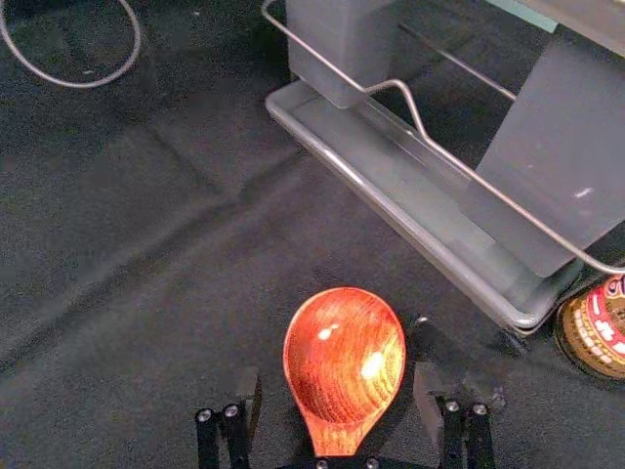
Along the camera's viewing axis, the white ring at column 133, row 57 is 11.4 in out.
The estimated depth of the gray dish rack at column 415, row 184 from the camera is 10.4 in.
